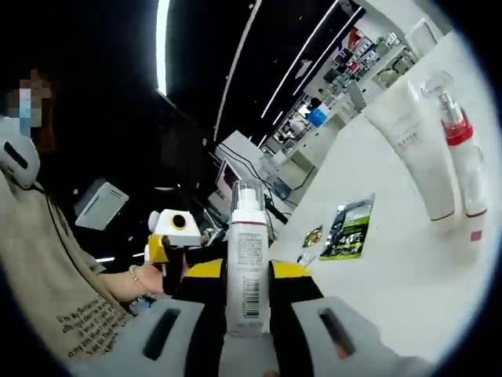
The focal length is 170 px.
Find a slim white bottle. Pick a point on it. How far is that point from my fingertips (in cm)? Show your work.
Where the fingertips would meet: at (263, 255), depth: about 12.8 cm
Slim white bottle: at (248, 255), depth: about 10.2 cm
Ahead = object depth - fingertip depth = 10.2 - 12.8 = -2.6 cm
Right of the fingertips: about -1.2 cm
Down from the fingertips: about -1.1 cm
Total distance = sqrt(ahead^2 + right^2 + down^2) = sqrt((-2.6)^2 + (-1.2)^2 + (-1.1)^2) = 3.1 cm
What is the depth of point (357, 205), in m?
0.324
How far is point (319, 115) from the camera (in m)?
2.466
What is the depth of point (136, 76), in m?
1.328
